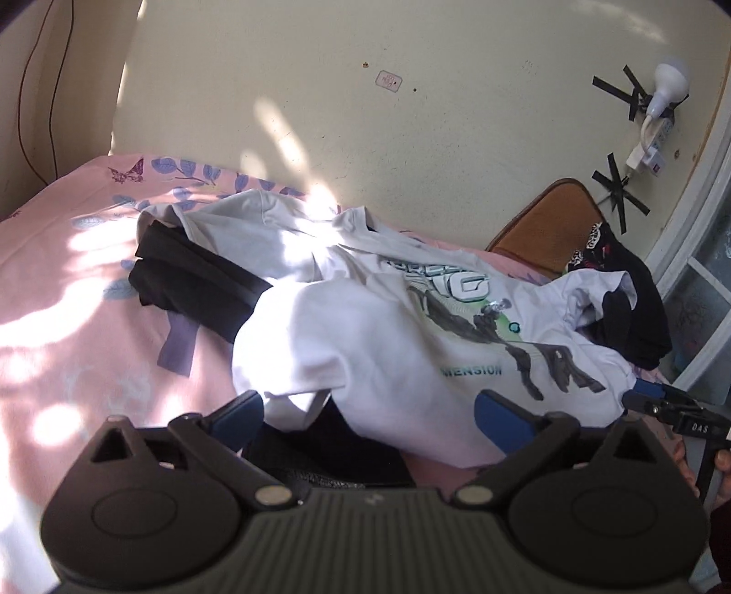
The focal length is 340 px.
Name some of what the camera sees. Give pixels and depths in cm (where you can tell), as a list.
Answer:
- pink bed (68,293)
- white printed T-shirt (411,329)
- black garment (192,279): 21.3 cm

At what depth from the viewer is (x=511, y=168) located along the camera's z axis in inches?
19.47

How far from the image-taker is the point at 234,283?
219 millimetres

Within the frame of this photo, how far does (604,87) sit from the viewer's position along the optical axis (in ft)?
1.31

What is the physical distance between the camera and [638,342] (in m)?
0.43

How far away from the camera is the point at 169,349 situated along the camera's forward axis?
0.19m

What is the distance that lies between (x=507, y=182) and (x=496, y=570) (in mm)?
575

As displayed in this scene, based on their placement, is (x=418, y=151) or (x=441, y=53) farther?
(x=418, y=151)

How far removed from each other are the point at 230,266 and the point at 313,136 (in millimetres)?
294

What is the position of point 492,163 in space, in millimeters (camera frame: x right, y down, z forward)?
(191, -238, 486)

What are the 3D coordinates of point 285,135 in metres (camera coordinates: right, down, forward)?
(-0.122, -0.247, 0.419)

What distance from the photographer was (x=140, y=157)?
37.9 cm

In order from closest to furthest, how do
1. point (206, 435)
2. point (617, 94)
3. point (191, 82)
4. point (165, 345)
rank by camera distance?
point (206, 435), point (165, 345), point (191, 82), point (617, 94)

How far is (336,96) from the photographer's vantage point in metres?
0.40

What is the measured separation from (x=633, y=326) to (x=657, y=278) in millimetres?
410

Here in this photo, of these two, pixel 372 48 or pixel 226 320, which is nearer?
pixel 226 320

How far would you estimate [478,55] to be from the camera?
1.219ft

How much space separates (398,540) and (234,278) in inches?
8.22
